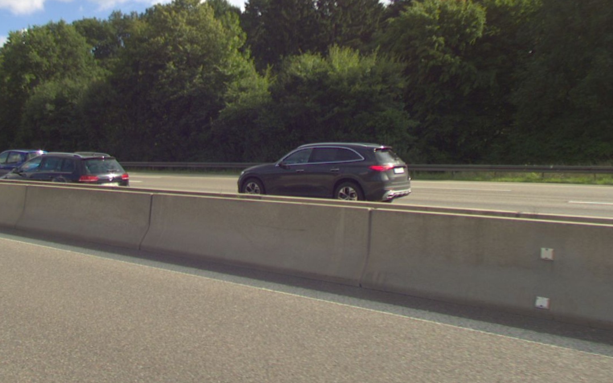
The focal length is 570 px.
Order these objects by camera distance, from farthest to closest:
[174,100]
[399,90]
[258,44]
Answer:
[258,44]
[174,100]
[399,90]

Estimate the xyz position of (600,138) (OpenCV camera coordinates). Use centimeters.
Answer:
(1866, -352, 4054)

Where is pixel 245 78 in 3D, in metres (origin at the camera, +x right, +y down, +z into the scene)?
(-4.81, -8.67, 44.51)

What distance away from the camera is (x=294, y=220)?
688cm

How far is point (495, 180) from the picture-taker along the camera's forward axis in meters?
29.0

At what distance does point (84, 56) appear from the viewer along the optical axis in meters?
59.8

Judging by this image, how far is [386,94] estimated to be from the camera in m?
37.8

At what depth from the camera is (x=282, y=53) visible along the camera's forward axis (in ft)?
234

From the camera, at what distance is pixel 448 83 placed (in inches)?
1892

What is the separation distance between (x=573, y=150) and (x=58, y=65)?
4829cm

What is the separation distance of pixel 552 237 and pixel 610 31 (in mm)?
46143

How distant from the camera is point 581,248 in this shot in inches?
212

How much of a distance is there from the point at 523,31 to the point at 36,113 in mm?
46291

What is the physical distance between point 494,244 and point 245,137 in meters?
37.9

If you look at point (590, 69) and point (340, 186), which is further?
point (590, 69)

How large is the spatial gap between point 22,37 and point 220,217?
60357 mm

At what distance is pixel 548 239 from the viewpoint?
18.2 feet

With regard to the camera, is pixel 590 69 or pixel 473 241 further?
pixel 590 69

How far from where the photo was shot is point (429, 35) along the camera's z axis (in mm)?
46102

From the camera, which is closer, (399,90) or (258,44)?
(399,90)

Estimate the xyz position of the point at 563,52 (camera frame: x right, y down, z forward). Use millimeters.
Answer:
(16635, -9042, 40359)

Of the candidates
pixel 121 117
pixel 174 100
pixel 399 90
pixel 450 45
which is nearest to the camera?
pixel 399 90

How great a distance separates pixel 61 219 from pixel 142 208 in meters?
1.96
